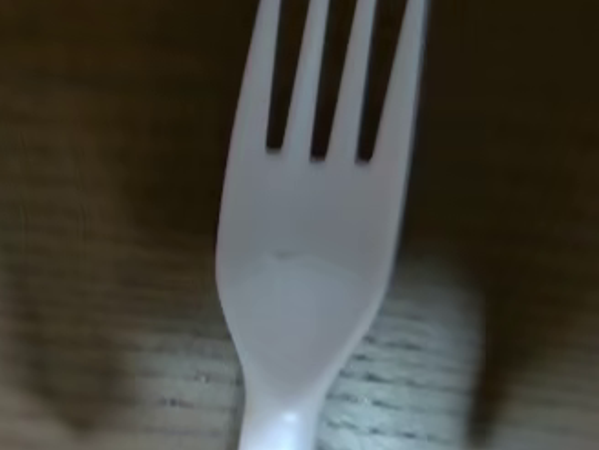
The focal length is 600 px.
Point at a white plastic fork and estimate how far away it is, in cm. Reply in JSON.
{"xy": [311, 211], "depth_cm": 8.5}
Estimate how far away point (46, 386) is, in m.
0.107
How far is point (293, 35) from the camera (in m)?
0.078
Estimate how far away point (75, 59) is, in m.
0.082
